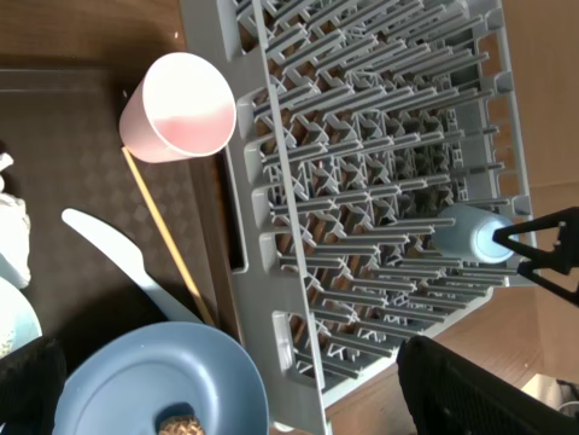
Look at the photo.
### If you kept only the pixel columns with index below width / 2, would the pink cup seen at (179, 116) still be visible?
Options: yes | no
yes

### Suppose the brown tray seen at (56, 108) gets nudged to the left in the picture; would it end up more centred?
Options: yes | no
no

